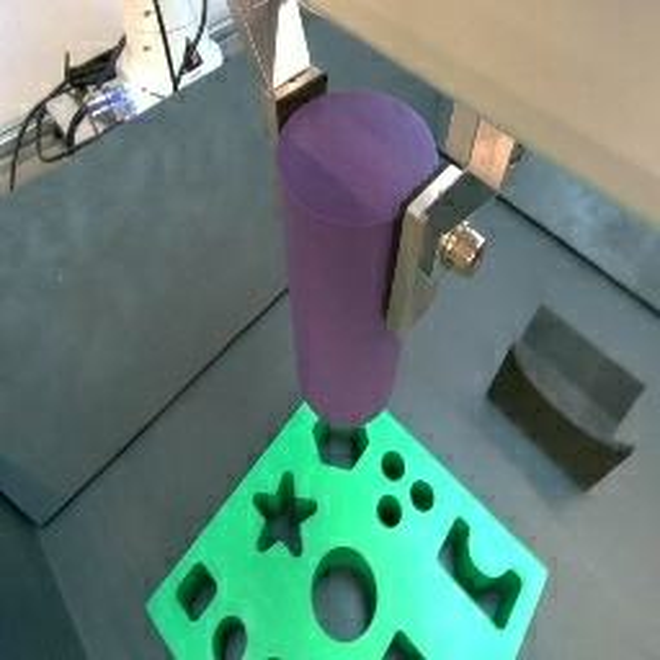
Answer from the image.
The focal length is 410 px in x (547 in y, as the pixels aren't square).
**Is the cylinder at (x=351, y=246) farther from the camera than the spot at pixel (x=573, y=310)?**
No

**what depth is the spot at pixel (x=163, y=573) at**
36.2 centimeters

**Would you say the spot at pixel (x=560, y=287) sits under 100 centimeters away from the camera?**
Yes

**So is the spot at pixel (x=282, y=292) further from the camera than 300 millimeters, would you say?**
Yes

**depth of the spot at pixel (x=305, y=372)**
16.9 centimeters

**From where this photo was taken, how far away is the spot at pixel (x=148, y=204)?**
40.0 centimeters

